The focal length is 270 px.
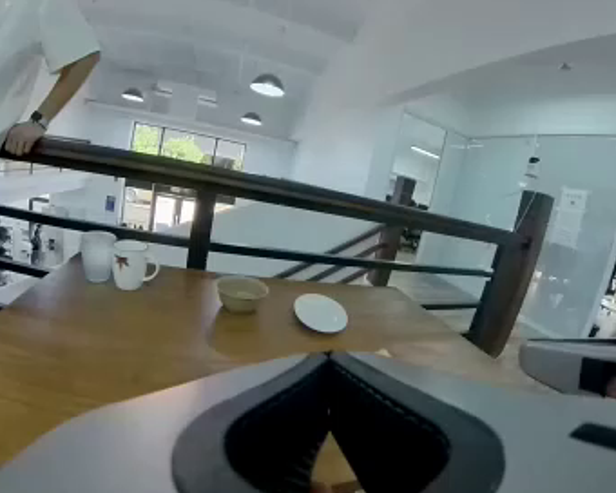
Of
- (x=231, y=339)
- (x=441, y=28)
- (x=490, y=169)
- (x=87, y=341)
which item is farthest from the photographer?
(x=490, y=169)

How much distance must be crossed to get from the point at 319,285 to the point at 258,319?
0.305 m

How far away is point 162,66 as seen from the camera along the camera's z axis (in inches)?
152.26

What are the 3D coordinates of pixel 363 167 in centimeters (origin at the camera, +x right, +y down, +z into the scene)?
(71.5, -102.3, 342.4)

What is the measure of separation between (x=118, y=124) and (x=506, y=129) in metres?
6.440

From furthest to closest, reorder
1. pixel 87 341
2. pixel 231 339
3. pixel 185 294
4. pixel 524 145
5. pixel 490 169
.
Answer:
pixel 490 169 > pixel 524 145 > pixel 185 294 > pixel 231 339 > pixel 87 341

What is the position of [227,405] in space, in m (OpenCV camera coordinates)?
(-0.023, 0.045, 0.072)

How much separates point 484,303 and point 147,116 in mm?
5460

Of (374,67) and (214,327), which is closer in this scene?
(214,327)

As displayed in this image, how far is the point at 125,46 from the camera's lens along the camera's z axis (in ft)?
10.814

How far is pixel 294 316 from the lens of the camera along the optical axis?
624mm

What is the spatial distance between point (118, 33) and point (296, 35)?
274.1cm

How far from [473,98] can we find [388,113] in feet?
5.204

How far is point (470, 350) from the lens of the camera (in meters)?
0.598

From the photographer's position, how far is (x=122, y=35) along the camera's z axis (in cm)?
306.8

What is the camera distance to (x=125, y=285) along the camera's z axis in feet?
1.749

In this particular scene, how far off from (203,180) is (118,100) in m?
5.110

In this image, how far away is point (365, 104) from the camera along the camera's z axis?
3.207 m

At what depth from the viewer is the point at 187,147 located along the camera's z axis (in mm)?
4517

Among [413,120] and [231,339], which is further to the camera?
[413,120]

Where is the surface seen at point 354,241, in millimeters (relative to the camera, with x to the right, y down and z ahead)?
(441, -41, 2598)

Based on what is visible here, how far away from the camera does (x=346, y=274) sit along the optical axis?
8.875ft
